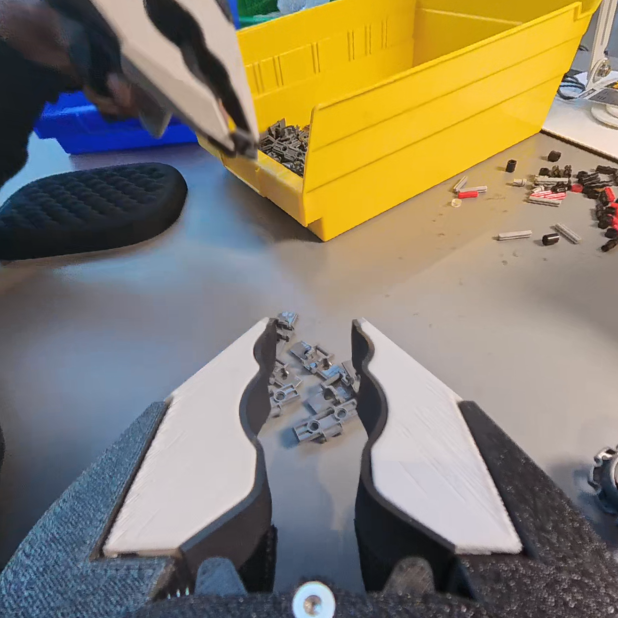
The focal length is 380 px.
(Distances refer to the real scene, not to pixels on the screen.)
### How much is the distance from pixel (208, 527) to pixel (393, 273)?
Roughly 9.5 inches.

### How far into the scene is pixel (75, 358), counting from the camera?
Roughly 10.3 inches.

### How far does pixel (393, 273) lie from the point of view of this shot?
Roughly 11.1 inches.

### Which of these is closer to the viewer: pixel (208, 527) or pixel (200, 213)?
Pixel (208, 527).

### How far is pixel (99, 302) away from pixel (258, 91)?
Roughly 10.4 inches.

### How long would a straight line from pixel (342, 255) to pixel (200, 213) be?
Roughly 6.1 inches.

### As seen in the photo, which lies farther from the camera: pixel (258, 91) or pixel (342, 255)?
Pixel (258, 91).

